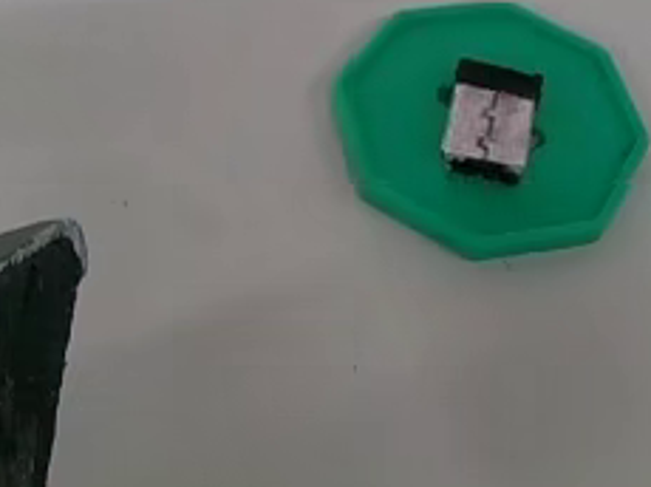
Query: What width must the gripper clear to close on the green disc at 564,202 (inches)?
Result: That'd be about 1.8 inches.
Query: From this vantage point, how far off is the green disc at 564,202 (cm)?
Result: Looks like 16.5 centimeters.
